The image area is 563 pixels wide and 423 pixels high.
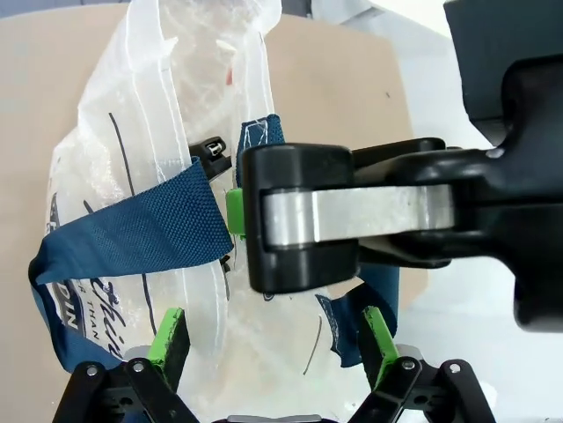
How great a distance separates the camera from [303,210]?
0.198 ft

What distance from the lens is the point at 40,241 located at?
0.28 m

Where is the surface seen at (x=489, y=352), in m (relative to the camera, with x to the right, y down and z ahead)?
(0.764, 0.501, 0.918)

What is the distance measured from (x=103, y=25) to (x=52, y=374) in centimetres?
43.5

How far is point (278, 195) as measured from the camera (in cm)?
6.0

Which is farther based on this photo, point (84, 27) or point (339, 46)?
point (339, 46)

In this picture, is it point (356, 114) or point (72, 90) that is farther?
point (356, 114)

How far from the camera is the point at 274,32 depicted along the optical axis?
44.8 cm

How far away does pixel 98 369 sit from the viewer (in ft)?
0.28

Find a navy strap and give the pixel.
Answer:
(133, 233)

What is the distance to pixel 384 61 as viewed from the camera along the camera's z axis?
24.02 inches

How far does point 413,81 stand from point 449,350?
39.43 inches

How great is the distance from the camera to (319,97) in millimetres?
503

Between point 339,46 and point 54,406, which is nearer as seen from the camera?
point 54,406

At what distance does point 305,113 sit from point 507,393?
1211mm

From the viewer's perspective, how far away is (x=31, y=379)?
0.26 metres

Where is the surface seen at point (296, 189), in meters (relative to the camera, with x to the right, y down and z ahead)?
(0.003, -0.005, 0.060)

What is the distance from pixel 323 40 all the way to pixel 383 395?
56.0cm
